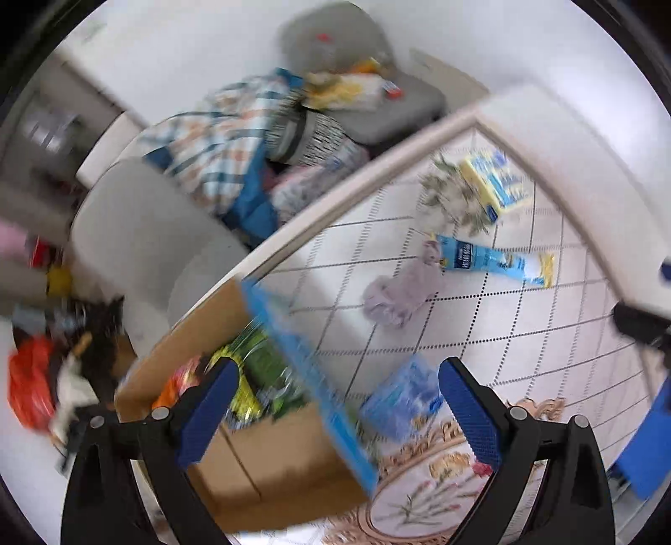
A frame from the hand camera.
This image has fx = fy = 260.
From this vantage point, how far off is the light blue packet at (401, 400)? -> 246 millimetres.
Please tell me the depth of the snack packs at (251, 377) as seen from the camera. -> 266 millimetres.
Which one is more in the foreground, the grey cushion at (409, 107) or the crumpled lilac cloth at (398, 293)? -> The crumpled lilac cloth.
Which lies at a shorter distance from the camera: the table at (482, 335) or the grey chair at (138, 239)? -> The table.
